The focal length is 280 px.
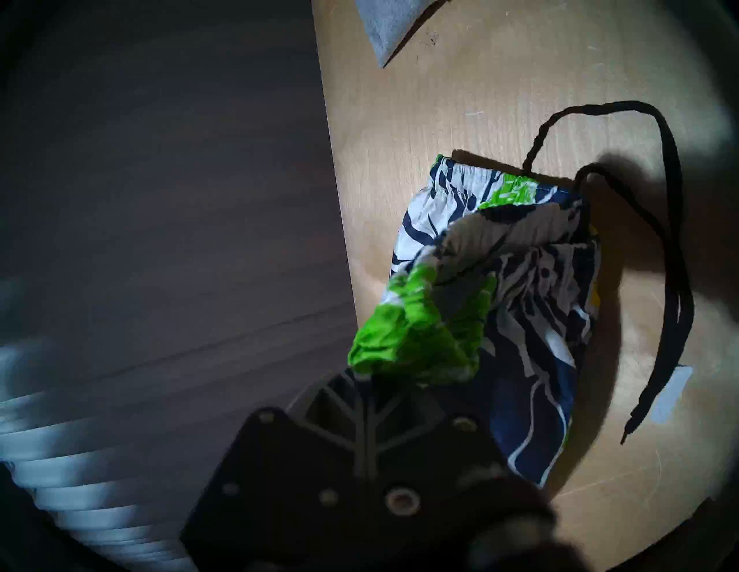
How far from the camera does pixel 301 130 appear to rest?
0.88 m

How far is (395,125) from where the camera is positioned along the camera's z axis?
287 millimetres

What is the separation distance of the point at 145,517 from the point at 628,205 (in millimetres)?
2131

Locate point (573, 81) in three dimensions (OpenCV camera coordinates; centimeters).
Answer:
(11.3, -11.0, 12.3)

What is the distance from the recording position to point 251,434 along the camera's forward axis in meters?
0.07

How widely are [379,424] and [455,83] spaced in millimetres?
239

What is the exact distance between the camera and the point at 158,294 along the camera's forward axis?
2.881 ft

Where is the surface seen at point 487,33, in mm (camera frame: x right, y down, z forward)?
(82, -168, 157)

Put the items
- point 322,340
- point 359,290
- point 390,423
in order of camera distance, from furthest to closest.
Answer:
point 322,340 → point 359,290 → point 390,423

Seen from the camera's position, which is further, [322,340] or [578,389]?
[322,340]

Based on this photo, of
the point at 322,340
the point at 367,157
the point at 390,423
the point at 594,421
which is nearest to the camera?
the point at 390,423

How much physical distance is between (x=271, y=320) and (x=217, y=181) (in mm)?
529

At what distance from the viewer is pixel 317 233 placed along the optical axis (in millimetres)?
1029

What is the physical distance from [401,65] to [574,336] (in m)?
0.27

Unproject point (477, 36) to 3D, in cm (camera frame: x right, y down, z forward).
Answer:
(7.8, -17.2, 16.4)

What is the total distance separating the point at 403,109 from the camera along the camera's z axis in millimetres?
266

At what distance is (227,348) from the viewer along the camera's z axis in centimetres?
104.0

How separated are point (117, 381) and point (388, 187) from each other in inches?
47.89

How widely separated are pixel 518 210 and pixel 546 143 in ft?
0.26

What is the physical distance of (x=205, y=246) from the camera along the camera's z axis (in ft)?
2.92

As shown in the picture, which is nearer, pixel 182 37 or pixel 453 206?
pixel 453 206

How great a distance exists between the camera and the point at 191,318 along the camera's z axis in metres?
0.95

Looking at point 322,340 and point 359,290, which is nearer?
point 359,290
